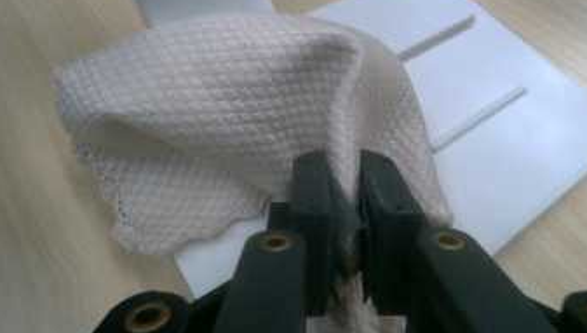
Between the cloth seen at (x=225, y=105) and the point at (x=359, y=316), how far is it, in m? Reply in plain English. distance from the point at (x=359, y=316) to the cloth seen at (x=225, y=105) is roughly 0.059 m
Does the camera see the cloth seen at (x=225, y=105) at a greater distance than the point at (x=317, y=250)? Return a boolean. True
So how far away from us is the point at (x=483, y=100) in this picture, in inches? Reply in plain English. The point at (x=483, y=100) has a depth from the camera of 5.7 in.
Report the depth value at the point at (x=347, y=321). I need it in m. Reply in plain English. The point at (x=347, y=321) lies at roughly 0.086 m from the camera.
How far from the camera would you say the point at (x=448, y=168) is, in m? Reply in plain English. The camera sees the point at (x=448, y=168) at a depth of 0.132 m.
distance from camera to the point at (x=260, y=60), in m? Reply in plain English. The point at (x=260, y=60) appears at a camera distance of 0.093 m.
